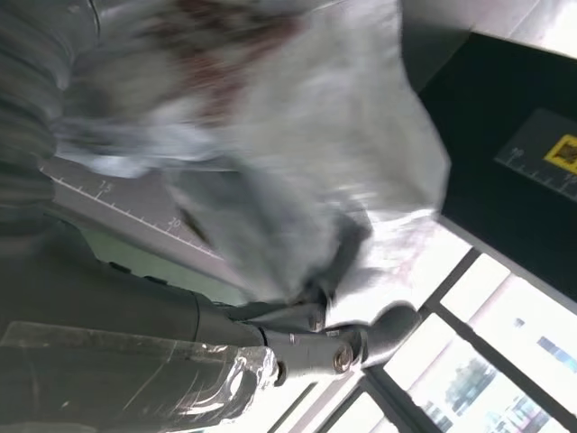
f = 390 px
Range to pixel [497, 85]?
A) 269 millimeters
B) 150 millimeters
A) 269 millimeters

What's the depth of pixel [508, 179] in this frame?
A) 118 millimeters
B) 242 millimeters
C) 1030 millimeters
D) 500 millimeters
B) 242 millimeters

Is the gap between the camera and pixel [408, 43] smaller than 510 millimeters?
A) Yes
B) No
A) Yes

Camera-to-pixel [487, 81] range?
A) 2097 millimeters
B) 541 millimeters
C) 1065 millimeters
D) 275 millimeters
D) 275 millimeters

